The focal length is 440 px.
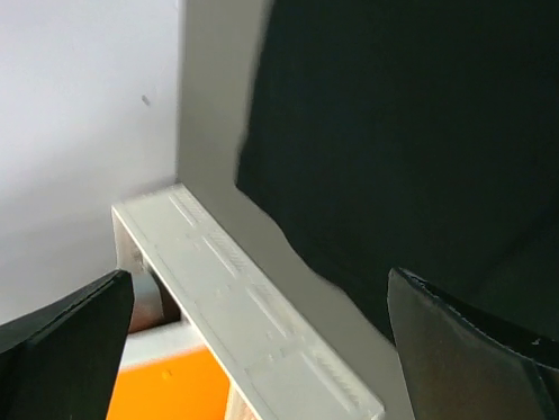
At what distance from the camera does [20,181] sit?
0.413m

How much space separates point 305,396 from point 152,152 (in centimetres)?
30.7

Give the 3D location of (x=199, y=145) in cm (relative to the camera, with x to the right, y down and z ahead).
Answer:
(-8.4, -6.7, 46.1)

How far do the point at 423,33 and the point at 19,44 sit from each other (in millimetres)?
306

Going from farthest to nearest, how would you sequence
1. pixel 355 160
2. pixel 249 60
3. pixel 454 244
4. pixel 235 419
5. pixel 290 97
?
1. pixel 235 419
2. pixel 249 60
3. pixel 290 97
4. pixel 355 160
5. pixel 454 244

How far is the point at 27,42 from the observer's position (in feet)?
1.132

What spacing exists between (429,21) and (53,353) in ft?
0.720

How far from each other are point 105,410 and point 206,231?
349mm

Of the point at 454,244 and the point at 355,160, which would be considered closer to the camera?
the point at 454,244

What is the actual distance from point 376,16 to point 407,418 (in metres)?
0.277

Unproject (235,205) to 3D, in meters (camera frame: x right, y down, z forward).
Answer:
(-0.044, -0.004, 0.436)

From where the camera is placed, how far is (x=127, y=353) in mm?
356

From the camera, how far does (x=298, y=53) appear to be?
0.302 meters

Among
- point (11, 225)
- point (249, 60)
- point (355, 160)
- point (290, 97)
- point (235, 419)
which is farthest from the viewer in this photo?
point (11, 225)

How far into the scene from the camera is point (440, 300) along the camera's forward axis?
0.113 meters

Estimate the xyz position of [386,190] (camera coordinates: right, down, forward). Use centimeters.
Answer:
(6.6, -1.2, 27.7)

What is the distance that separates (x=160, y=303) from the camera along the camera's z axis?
0.425 m

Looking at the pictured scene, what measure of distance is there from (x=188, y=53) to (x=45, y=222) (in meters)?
0.236

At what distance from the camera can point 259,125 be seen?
14.16 inches

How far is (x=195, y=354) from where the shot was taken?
37.8 cm

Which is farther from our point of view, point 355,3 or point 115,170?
point 115,170

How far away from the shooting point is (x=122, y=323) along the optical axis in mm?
135
